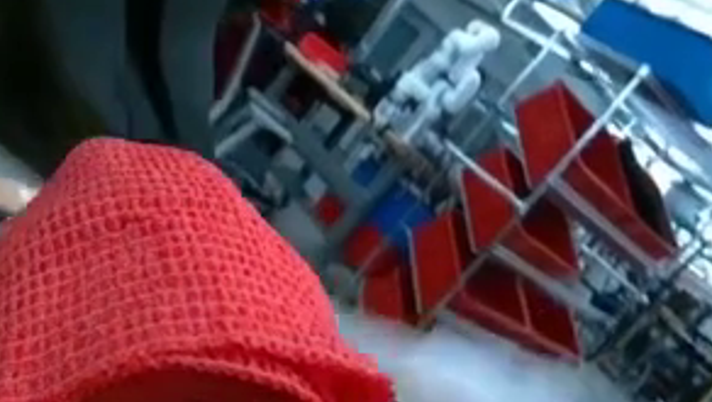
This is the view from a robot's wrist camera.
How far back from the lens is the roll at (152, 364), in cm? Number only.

8

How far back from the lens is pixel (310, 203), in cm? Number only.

384

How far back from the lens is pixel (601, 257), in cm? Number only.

381

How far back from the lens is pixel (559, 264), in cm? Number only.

331

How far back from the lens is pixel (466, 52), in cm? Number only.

348

